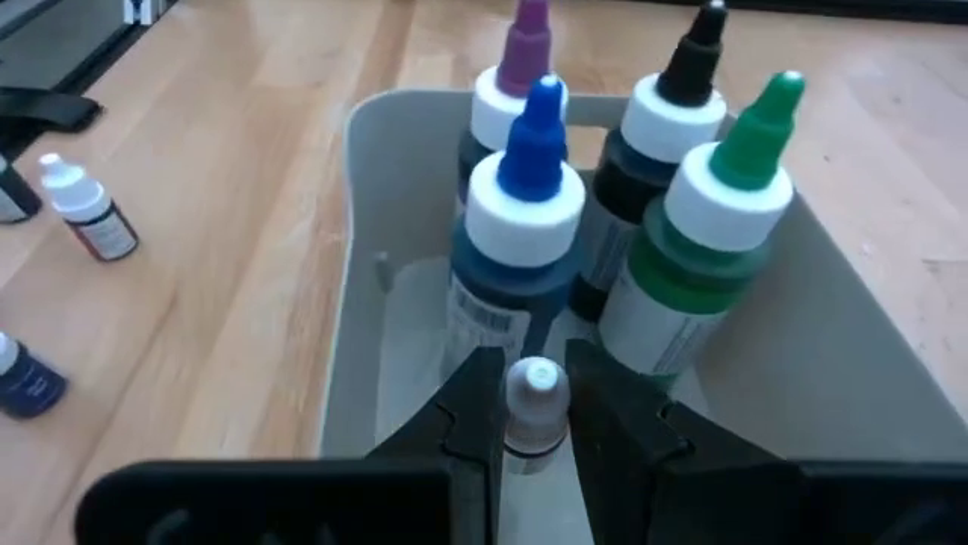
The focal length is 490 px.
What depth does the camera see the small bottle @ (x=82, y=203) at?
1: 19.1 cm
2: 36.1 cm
1
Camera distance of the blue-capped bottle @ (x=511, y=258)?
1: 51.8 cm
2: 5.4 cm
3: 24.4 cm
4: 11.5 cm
4
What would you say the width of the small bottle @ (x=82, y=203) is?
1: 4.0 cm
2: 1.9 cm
2
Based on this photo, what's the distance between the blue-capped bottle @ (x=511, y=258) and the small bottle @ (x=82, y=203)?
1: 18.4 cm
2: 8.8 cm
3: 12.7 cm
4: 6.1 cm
1
